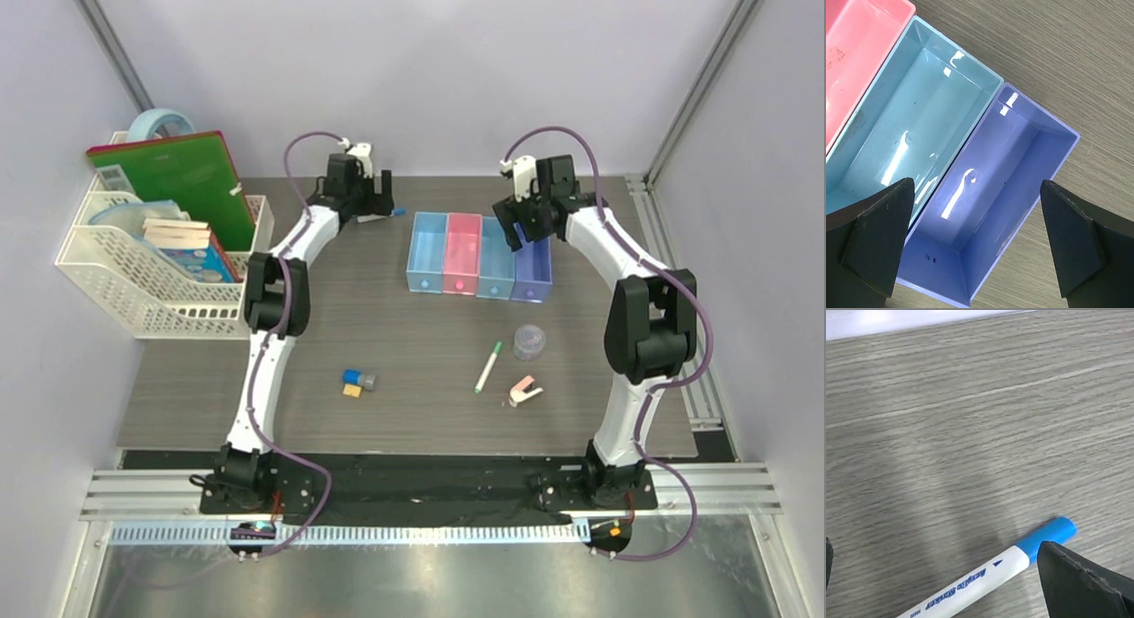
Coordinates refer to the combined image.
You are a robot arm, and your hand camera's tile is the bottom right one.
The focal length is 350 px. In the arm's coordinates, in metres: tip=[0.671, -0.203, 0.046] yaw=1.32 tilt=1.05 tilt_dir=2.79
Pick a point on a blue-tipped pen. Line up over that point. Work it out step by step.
Blue-tipped pen: at (959, 595)
Where the gripper would land: (931, 549)
Gap right in the image ≈ 0.012 m
Gap up in the image ≈ -0.021 m
Image right, in the arm's axes = (cos(yaw), sin(yaw)) = (cos(1.32), sin(1.32)) = (0.248, 0.969)
Image up, in the arm's axes = (-sin(yaw), cos(yaw)) = (-0.969, 0.248)
Move = gap right × image right + gap up × image up = 0.012 × (0.248, 0.969) + (-0.021) × (-0.969, 0.248) = (0.023, 0.006) m
Target = tip + move = (0.671, -0.203) + (0.023, 0.006) = (0.694, -0.197) m
Distance to move = √(0.023² + 0.006²) = 0.024 m
Lined up before moving (within 0.02 m)? 0.024 ≥ 0.02, so no
